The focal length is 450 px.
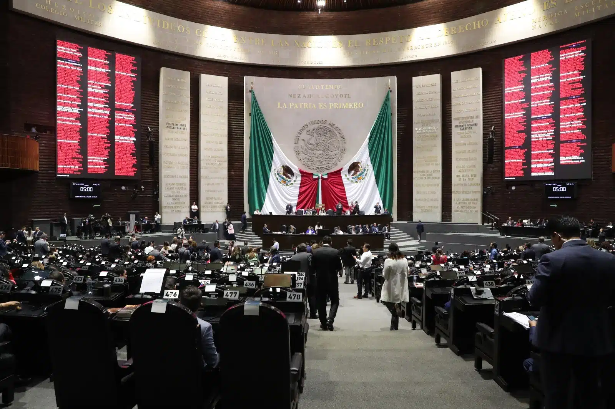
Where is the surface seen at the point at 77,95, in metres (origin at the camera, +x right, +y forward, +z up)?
(-8.91, 17.61, 4.23)

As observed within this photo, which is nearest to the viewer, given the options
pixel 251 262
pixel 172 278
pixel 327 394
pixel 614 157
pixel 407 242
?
pixel 327 394

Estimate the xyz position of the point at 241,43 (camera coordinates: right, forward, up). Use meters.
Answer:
(-3.20, 21.94, 7.76)

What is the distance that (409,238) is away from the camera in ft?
66.7

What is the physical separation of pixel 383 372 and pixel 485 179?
58.2 feet

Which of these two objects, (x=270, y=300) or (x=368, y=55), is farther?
(x=368, y=55)

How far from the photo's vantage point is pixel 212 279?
5.58 m

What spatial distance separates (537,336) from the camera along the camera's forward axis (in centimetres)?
262

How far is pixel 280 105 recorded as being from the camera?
22516 mm

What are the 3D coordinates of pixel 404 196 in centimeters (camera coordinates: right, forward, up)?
(473, 2220, 39)

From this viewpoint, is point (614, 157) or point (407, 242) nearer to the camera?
point (614, 157)

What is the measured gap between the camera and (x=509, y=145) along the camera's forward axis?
63.4 feet

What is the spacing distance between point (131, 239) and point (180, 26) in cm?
1090

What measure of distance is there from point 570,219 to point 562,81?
58.8 feet

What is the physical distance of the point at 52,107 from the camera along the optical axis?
1736 cm

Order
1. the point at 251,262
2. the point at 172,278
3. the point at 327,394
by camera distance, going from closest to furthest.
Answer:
the point at 327,394
the point at 172,278
the point at 251,262

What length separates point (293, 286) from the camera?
5.39m

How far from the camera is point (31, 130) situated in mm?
16844

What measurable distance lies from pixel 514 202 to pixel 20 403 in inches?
761

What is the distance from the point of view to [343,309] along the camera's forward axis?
8.69 meters

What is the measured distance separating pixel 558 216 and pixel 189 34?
21084 millimetres

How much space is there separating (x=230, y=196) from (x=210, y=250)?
11.1 metres

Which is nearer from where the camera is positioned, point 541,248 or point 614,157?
point 541,248
